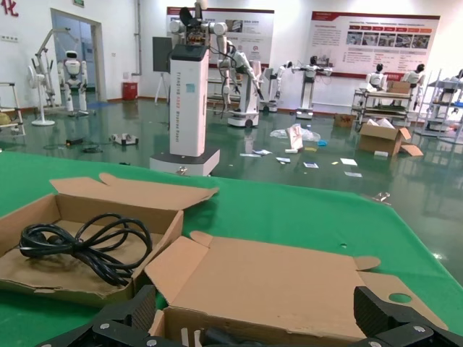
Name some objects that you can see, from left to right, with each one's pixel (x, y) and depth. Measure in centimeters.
1. metal cart: [17, 127], 421.8 cm
2. white standing fan: [35, 80], 476.8 cm
3. coiled black cable: [39, 241], 40.5 cm
4. white humanoid robot: [77, 70], 524.9 cm
5. red box: [129, 92], 666.8 cm
6. open brown cardboard box: [160, 207], 51.6 cm
7. white mobile robot: [188, 154], 267.1 cm
8. white humanoid robot: [247, 115], 524.8 cm
9. open brown cardboard box: [264, 293], 34.7 cm
10. white mobile robot: [270, 105], 632.7 cm
11. white humanoid robot: [305, 111], 619.5 cm
12. clear plastic bag: [307, 135], 488.5 cm
13. wall poster board: [353, 45], 582.9 cm
14. metal cart: [367, 110], 542.2 cm
15. open brown cardboard box: [373, 138], 436.3 cm
16. white humanoid robot: [376, 81], 535.9 cm
17. white humanoid robot: [416, 78], 514.5 cm
18. metal cart: [436, 122], 533.0 cm

